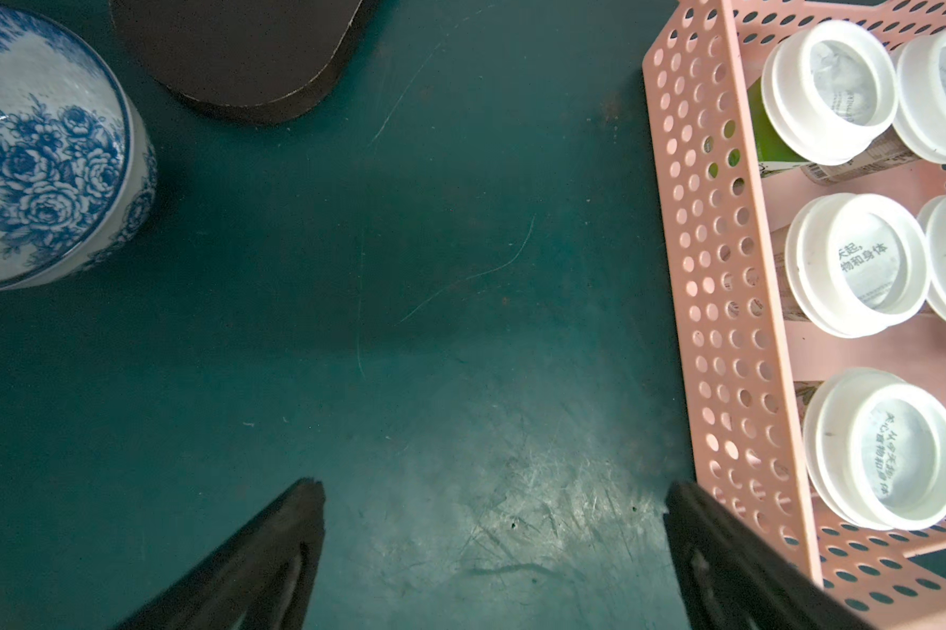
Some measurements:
Prompt: How far left or right of the fingertips is the basket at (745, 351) (cm)? Reply in plain English.
Response: With respect to the gripper tips, the lateral displacement of the basket is 12.7 centimetres to the right.

Prompt: How far left or right of the fingertips is the blue-and-white bowl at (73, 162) (cm)? Reply in plain English.
Response: With respect to the gripper tips, the lateral displacement of the blue-and-white bowl is 16.8 centimetres to the left.

Prompt: In the image seen by the wrist camera, must the arm shift upward or downward to aim at the blue-and-white bowl? Reply in plain English.
Response: Per the wrist feed, pointing the jaws at the blue-and-white bowl needs a move up.

